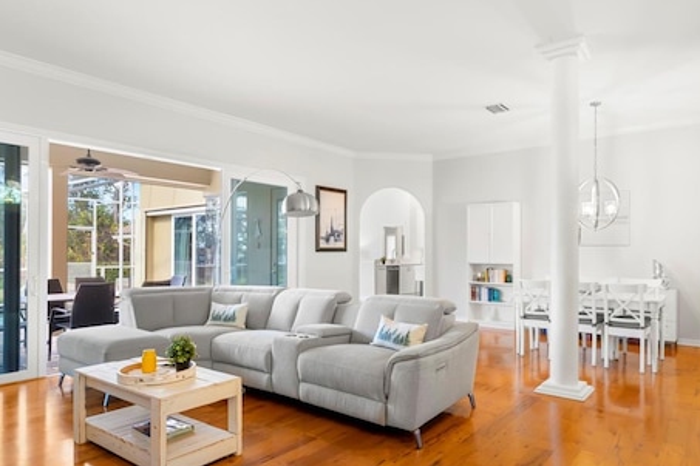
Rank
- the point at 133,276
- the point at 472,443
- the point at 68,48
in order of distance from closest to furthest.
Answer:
the point at 472,443 → the point at 68,48 → the point at 133,276

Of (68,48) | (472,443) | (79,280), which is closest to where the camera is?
(472,443)

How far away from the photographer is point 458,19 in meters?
3.57

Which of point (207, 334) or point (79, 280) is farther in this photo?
point (79, 280)

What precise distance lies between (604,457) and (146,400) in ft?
8.68

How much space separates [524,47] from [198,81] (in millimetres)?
3107

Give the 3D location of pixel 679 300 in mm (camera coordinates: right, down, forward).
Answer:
(4159, 851, 5858)

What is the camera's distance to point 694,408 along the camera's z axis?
353cm

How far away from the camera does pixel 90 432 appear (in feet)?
9.94

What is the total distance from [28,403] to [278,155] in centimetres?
420

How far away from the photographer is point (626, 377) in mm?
4401

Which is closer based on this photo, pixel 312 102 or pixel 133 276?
pixel 312 102

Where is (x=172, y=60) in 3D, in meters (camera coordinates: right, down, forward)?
(-1.58, -1.53, 4.45)

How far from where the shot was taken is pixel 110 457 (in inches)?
112

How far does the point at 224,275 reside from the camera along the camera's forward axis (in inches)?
242

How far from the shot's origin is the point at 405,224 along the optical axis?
10924mm

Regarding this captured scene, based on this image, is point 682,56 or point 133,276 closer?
point 682,56

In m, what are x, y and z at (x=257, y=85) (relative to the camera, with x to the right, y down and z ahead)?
(-0.94, -1.50, 5.05)

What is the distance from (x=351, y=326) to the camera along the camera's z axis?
416 centimetres

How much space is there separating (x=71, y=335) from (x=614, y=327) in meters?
5.10

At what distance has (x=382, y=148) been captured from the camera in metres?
7.84

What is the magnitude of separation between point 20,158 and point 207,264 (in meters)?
3.11

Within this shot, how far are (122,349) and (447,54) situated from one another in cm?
367
